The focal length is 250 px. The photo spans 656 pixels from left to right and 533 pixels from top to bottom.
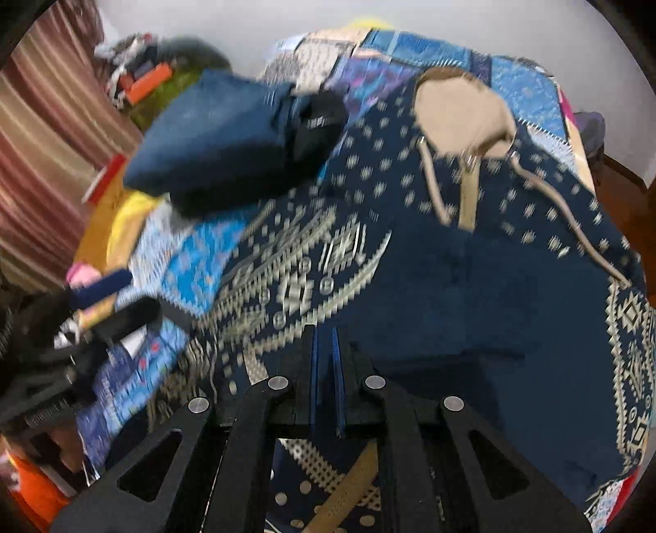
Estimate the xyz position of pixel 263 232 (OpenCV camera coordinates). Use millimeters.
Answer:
(-59, -41, 261)

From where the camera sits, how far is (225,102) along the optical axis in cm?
30.6

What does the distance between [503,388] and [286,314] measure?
16.3 cm

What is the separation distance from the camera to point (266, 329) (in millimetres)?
196

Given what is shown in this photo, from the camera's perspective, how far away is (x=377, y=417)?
6.6cm

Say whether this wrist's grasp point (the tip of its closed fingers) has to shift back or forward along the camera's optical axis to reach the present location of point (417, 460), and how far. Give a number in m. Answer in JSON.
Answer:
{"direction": "back", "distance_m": 0.083}

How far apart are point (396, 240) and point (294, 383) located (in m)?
0.145

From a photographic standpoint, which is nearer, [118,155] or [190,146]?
[190,146]

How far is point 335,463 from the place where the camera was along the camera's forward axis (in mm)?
111

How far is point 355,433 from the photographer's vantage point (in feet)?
0.214

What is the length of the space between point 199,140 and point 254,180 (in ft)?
0.286

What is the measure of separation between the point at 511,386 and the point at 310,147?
30.2cm

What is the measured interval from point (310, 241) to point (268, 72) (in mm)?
437

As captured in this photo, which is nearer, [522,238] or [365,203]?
[522,238]

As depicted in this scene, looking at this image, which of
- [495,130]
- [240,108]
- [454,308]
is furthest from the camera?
[240,108]

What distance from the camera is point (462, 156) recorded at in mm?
160

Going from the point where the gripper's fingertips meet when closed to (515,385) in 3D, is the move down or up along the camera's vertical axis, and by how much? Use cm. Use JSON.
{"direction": "down", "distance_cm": 2.7}

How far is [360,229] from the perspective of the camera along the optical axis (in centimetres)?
20.9

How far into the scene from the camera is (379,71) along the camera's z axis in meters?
0.358

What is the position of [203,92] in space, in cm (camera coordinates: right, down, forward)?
(-19.4, -29.6, 30.9)

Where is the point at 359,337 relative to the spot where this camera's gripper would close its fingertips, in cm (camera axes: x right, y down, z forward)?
(2.4, 0.7, 3.1)

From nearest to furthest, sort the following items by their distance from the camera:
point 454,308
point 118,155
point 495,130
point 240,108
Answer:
1. point 454,308
2. point 495,130
3. point 240,108
4. point 118,155

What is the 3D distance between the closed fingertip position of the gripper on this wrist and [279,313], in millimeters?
79

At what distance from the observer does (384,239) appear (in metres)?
0.197

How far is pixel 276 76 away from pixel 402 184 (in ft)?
1.294

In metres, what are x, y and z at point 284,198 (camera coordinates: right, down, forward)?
(-0.041, -0.084, 0.281)

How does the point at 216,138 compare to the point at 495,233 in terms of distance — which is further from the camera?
the point at 216,138
